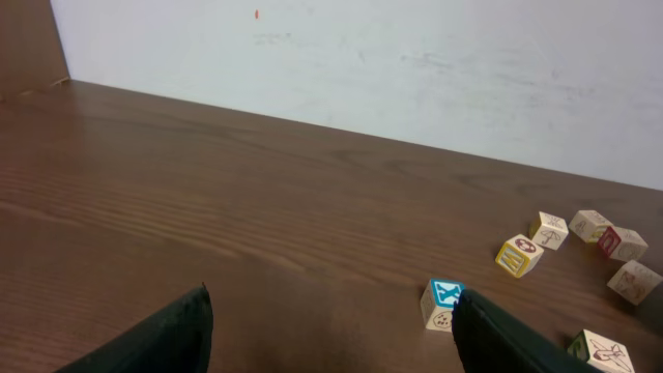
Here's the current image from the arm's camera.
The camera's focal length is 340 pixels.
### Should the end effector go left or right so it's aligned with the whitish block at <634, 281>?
right

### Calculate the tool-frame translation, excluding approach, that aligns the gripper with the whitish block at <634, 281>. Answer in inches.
12.2 right and 6.5 down

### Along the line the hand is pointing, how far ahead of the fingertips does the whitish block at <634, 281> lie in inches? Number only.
7.7

